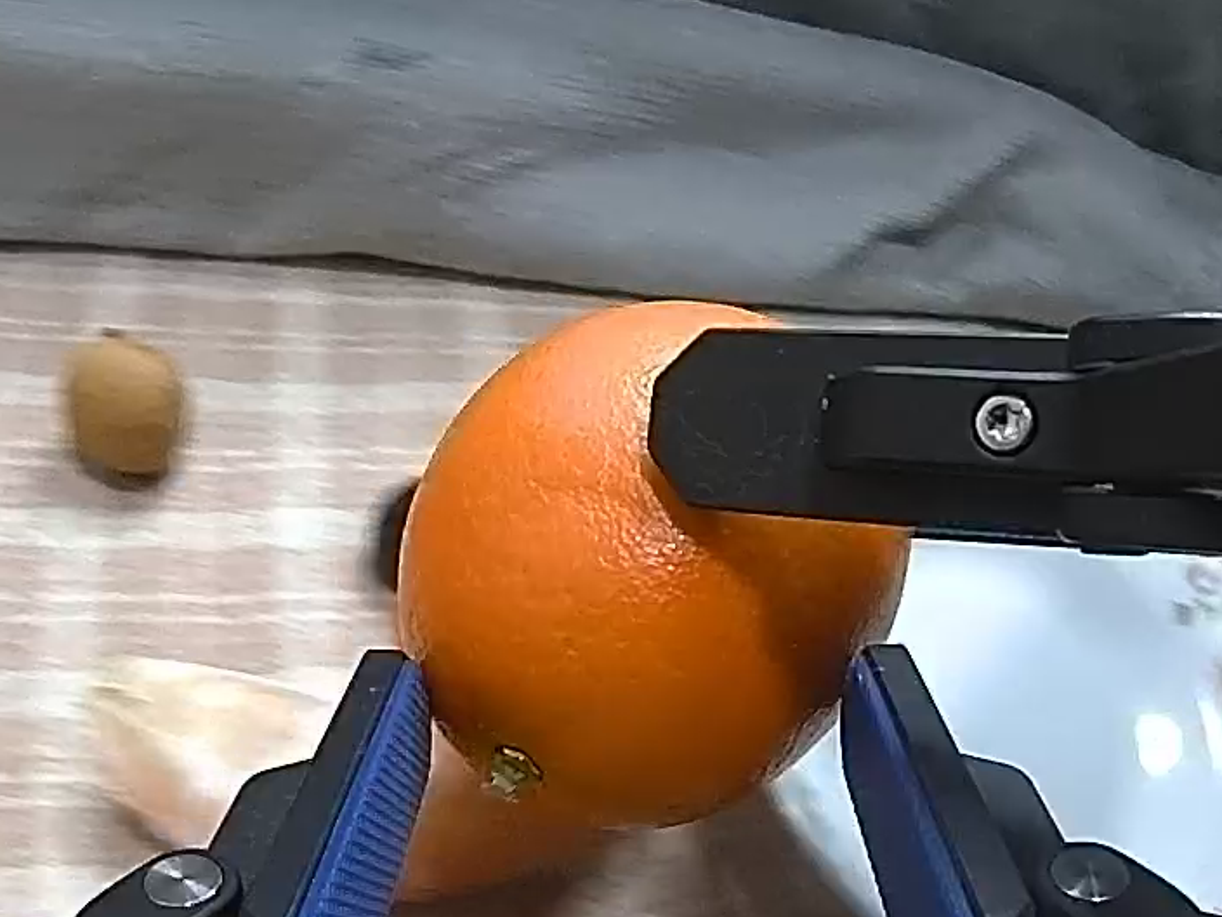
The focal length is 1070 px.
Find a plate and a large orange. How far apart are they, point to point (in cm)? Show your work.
Plate: pixel (1136, 681), depth ~ 26.2 cm
Large orange: pixel (624, 657), depth ~ 10.9 cm
Gap in the image plane ~ 14.7 cm
Depth gap = 26.2 - 10.9 = 15.3 cm
Distance = sqrt(gap in the image plane**2 + depth gap**2) = sqrt(14.7**2 + 15.3**2) = 21.2 cm
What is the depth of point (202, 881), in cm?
7.5
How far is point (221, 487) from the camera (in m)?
0.218
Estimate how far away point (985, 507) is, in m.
0.087
